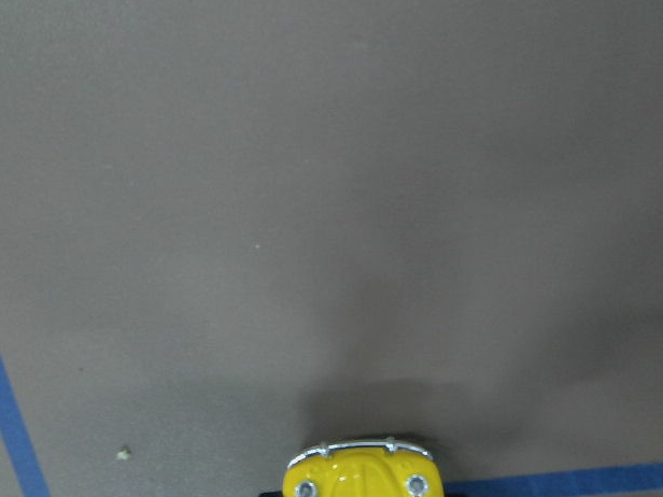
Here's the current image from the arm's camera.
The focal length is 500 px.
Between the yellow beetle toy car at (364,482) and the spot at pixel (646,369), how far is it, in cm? About 9 centimeters.
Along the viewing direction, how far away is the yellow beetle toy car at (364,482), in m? About 0.14 meters.
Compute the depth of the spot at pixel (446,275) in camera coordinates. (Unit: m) About 0.15 meters.
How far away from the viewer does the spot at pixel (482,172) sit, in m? About 0.14 meters.
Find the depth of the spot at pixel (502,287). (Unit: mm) About 147 millimeters.
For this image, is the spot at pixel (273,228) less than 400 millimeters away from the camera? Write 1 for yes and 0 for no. 1
